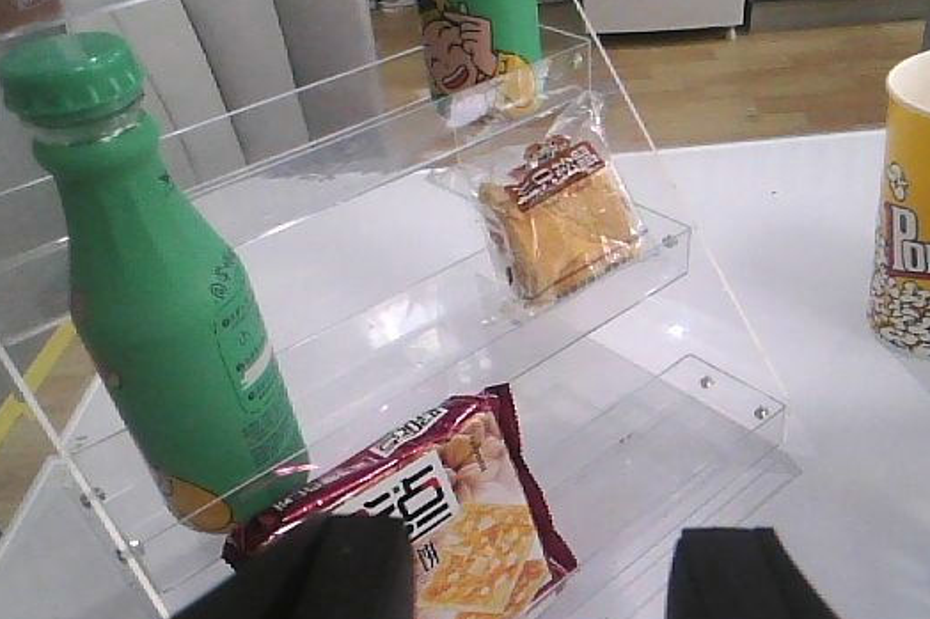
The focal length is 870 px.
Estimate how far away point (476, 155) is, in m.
0.477
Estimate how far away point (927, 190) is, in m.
0.526
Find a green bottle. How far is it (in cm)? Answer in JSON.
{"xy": [167, 320], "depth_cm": 32.2}
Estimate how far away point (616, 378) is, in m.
0.615
